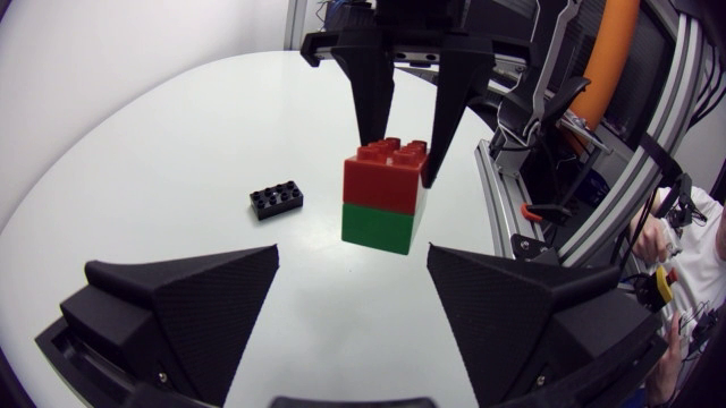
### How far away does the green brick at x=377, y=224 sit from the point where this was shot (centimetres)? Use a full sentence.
The distance between the lens and the green brick at x=377, y=224 is 10.7 cm.

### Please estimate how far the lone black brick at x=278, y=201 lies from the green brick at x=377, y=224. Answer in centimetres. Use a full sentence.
The 3D distance between the lone black brick at x=278, y=201 and the green brick at x=377, y=224 comes to 22.6 cm.

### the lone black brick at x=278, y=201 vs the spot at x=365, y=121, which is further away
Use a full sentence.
Between the lone black brick at x=278, y=201 and the spot at x=365, y=121, the more distant from the lens is the lone black brick at x=278, y=201.

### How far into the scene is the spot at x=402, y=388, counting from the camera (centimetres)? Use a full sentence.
The spot at x=402, y=388 has a depth from the camera of 18.3 cm.

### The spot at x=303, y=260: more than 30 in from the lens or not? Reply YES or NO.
NO.

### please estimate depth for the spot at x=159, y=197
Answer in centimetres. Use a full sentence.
From the viewpoint of this photo, the spot at x=159, y=197 is 29.3 cm away.

